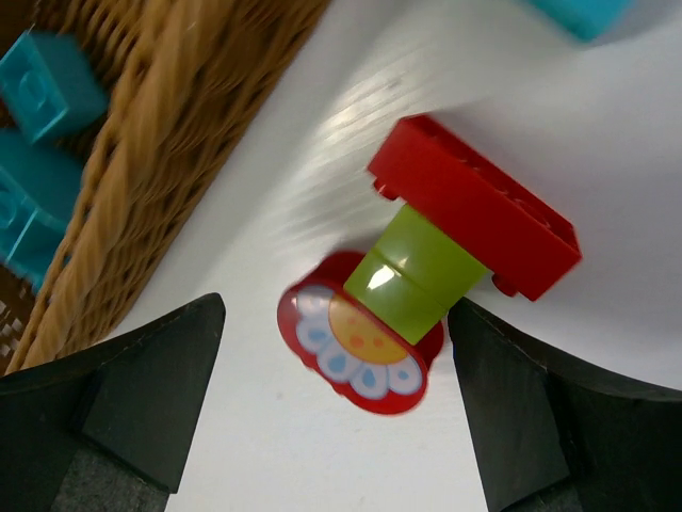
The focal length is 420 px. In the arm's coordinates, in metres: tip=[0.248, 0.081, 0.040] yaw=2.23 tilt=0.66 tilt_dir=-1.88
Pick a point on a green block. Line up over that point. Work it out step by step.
Green block: at (421, 267)
Spot straight below the gripper: (334, 305)
Offset right in the image ≈ 0.031 m
Offset up in the image ≈ 0.020 m
Image right, in the arm's axes = (cos(yaw), sin(yaw)) = (cos(2.23), sin(2.23)) = (-0.612, 0.790)
Image up, in the arm's axes = (-sin(yaw), cos(yaw)) = (-0.790, -0.612)
Move = offset right × image right + offset up × image up = 0.031 × (-0.612, 0.790) + 0.020 × (-0.790, -0.612) = (-0.035, 0.012) m
Target = tip + move = (0.248, 0.081) + (-0.035, 0.012) = (0.213, 0.093) m
Distance to move = √((-0.035)² + 0.012²) = 0.037 m
Lined up to begin with (within 0.02 m)? 0.037 ≥ 0.02, so no
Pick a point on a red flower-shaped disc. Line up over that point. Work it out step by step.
Red flower-shaped disc: at (357, 347)
Spot straight below the gripper: (334, 305)
Offset right in the image ≈ 0.010 m
Offset up in the image ≈ -0.014 m
Image right, in the arm's axes = (cos(yaw), sin(yaw)) = (cos(2.23), sin(2.23)) = (-0.612, 0.790)
Image up, in the arm's axes = (-sin(yaw), cos(yaw)) = (-0.790, -0.612)
Move = offset right × image right + offset up × image up = 0.010 × (-0.612, 0.790) + (-0.014) × (-0.790, -0.612) = (0.005, 0.016) m
Target = tip + move = (0.248, 0.081) + (0.005, 0.016) = (0.253, 0.097) m
Distance to move = √(0.005² + 0.016²) = 0.017 m
Lined up to begin with (within 0.02 m)? 0.017 < 0.02, so yes
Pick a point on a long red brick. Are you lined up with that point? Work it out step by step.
Long red brick: at (480, 203)
Spot straight below the gripper: (334, 305)
Offset right in the image ≈ 0.046 m
Offset up in the image ≈ 0.041 m
Image right, in the arm's axes = (cos(yaw), sin(yaw)) = (cos(2.23), sin(2.23)) = (-0.612, 0.790)
Image up, in the arm's axes = (-sin(yaw), cos(yaw)) = (-0.790, -0.612)
Move = offset right × image right + offset up × image up = 0.046 × (-0.612, 0.790) + 0.041 × (-0.790, -0.612) = (-0.061, 0.011) m
Target = tip + move = (0.248, 0.081) + (-0.061, 0.011) = (0.187, 0.092) m
Distance to move = √((-0.061)² + 0.011²) = 0.062 m
Lined up (within 0.02 m)? 0.062 ≥ 0.02, so no
